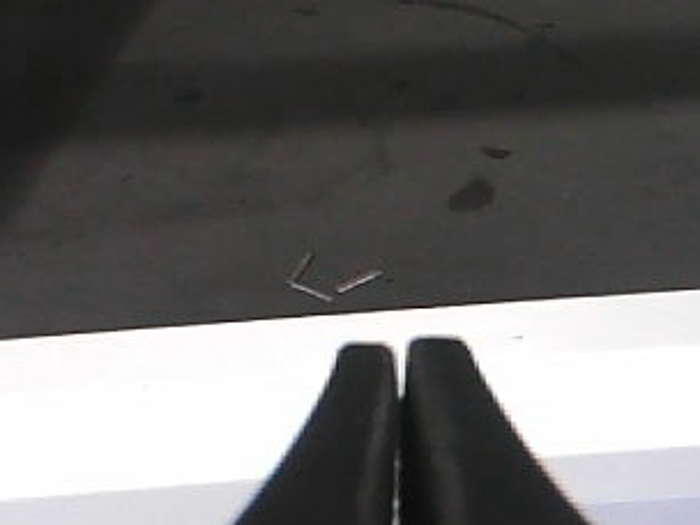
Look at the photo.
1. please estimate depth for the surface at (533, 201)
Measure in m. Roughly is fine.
0.44 m
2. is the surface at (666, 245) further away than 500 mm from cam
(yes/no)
no
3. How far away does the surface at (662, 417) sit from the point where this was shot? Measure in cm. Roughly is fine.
32 cm
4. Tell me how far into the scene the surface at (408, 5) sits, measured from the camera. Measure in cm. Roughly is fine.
63 cm
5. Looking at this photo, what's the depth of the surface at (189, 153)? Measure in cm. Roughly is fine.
50 cm
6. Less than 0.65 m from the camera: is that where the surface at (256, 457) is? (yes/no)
yes
